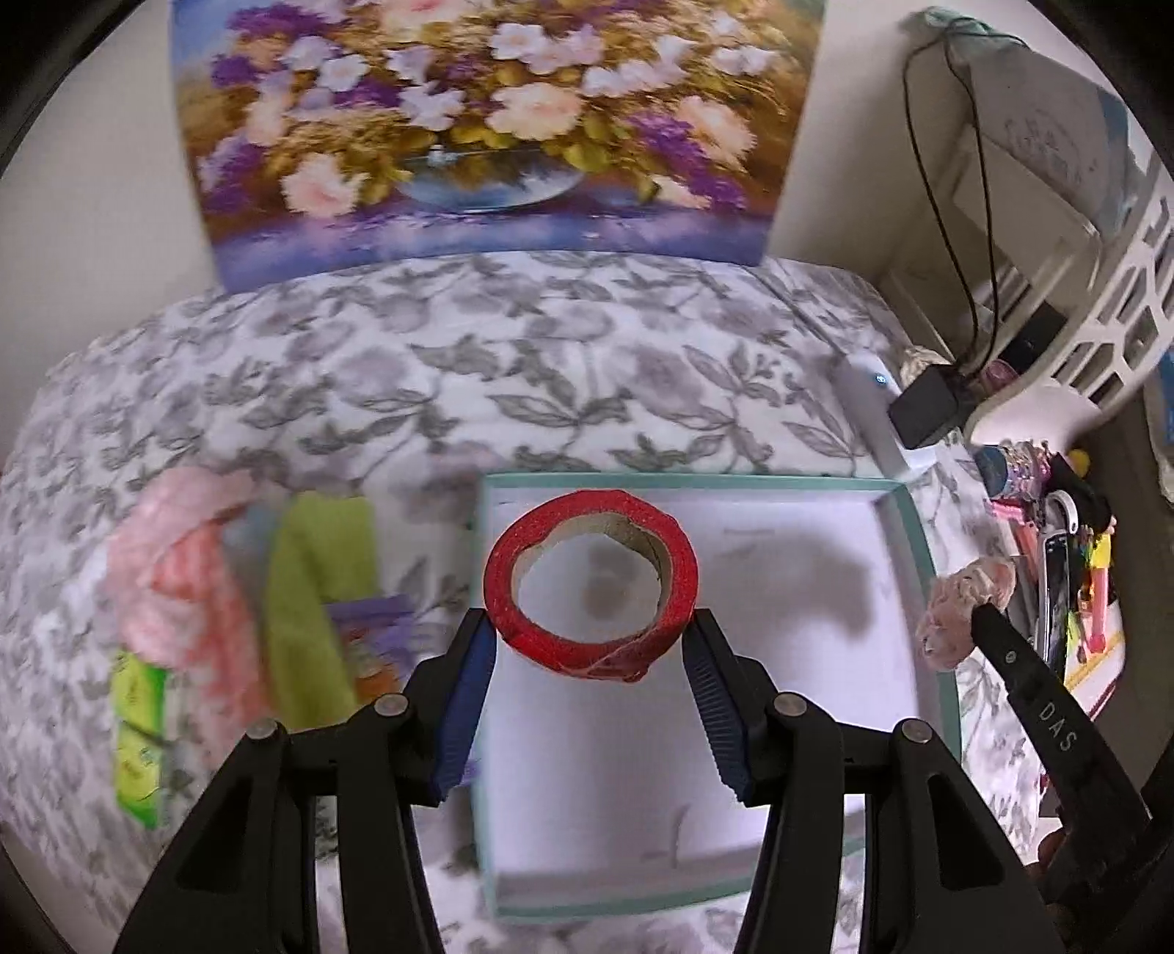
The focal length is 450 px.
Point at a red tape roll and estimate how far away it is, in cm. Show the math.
Location: (617, 514)
Edge pixels: (504, 532), (680, 633)
Apparent span = √((680 - 504)² + (633 - 532)²) = 203 px
Physical span ≈ 5.4 cm
Distance from the camera = focal length · physical span / apparent span = 450 · 5.4 / 203 = 12.0 cm
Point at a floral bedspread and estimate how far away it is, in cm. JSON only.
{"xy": [401, 382], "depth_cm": 30.2}
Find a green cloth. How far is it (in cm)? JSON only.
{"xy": [323, 561], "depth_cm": 21.2}
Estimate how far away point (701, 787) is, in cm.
20.3
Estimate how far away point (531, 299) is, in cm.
35.2
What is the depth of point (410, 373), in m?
0.306
